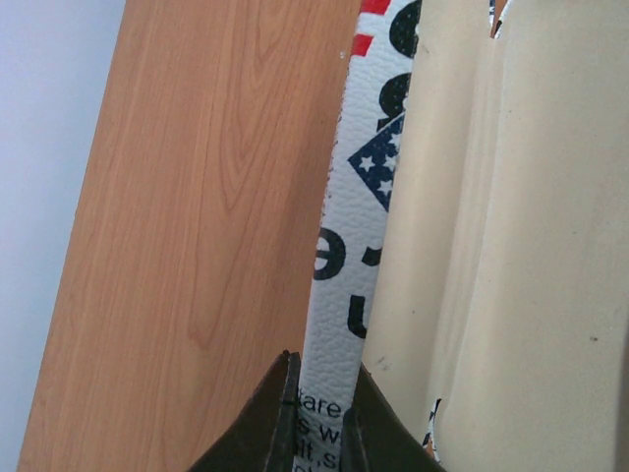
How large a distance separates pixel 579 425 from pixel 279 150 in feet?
0.634

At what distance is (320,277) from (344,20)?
20.3 centimetres

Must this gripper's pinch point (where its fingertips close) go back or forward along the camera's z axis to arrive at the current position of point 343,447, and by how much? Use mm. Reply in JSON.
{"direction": "back", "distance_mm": 30}

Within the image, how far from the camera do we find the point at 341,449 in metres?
0.067

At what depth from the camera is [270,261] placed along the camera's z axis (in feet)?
0.753

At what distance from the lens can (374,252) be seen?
2.61 inches

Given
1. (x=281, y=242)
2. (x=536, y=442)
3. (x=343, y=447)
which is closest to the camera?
(x=343, y=447)

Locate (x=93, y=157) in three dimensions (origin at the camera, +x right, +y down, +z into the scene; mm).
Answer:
(-203, -74, 355)

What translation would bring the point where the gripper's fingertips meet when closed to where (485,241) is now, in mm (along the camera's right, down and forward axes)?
(65, -33, 51)

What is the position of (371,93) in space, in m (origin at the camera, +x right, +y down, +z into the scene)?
(0.011, -0.025, 0.068)

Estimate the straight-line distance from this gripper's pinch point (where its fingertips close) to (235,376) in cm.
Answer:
15.5

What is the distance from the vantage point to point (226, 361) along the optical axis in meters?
0.239

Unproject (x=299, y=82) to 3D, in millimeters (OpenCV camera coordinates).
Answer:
(-7, -95, 234)

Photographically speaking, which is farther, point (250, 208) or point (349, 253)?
point (250, 208)

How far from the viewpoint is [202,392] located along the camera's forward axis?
0.246 meters

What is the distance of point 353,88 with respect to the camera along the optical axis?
6.8 centimetres

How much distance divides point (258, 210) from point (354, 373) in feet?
0.594

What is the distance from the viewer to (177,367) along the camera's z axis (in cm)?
26.2

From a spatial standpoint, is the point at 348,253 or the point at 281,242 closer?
the point at 348,253

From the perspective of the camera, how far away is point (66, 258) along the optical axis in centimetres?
36.1

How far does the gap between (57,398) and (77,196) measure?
193mm

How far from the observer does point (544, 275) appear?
0.138m

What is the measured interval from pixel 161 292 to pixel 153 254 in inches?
1.22

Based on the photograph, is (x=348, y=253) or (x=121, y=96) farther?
(x=121, y=96)

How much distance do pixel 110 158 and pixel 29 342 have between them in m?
0.207

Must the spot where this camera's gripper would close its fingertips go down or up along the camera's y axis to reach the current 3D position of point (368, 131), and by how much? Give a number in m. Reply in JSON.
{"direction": "up", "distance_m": 0.053}

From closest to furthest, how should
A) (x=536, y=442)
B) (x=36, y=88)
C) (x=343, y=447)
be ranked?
(x=343, y=447) → (x=536, y=442) → (x=36, y=88)
